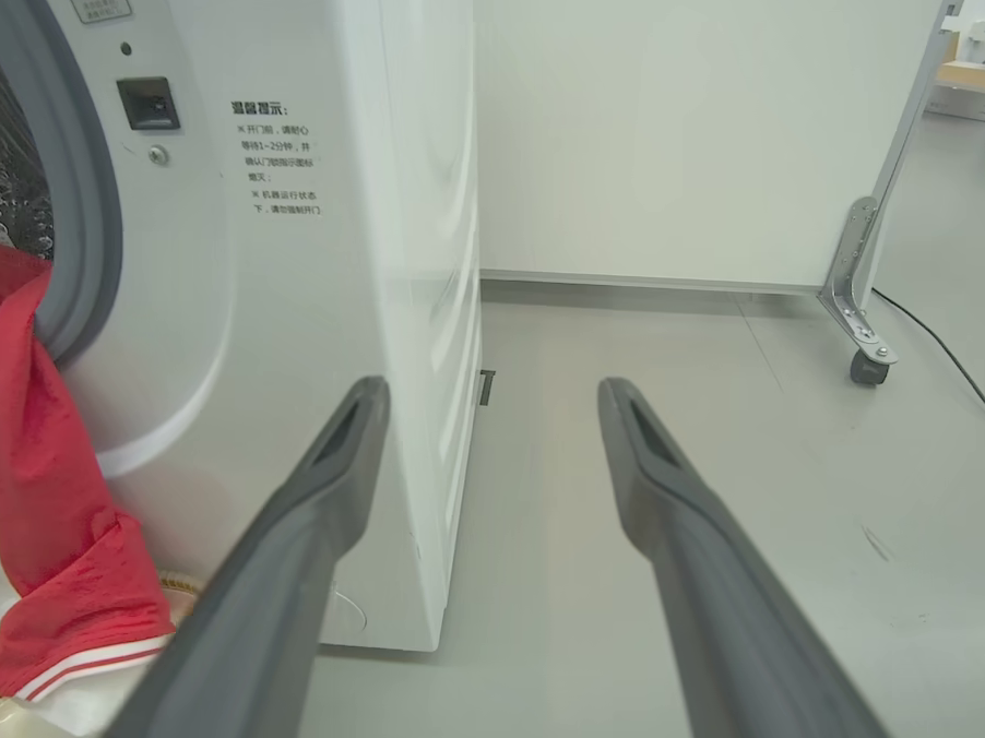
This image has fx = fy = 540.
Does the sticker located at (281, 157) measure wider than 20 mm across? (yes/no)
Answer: Yes
